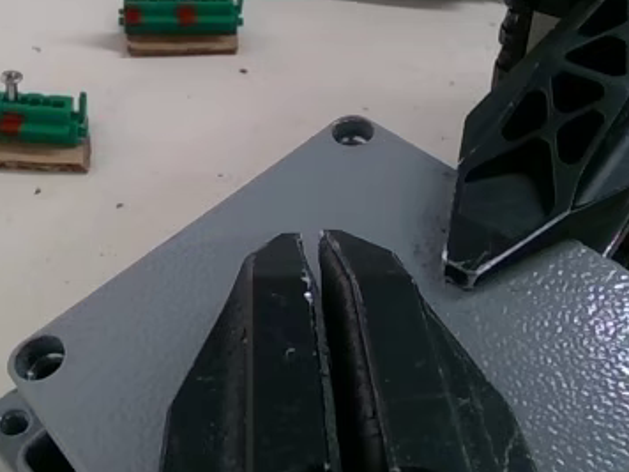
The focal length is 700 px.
What is the true 3D distance from the lid seen at (x=241, y=218) to pixel (x=96, y=30)? -> ~7.1 inches
Is it pixel (x=121, y=418) or the lid seen at (x=241, y=218) that's farther from the camera? -> the lid seen at (x=241, y=218)
Quick one: pixel (x=96, y=30) nearer the lens than pixel (x=174, y=303)? (Y/N) -> N
What is the distance between the camera and pixel (x=605, y=223)? -> ~4.9 inches
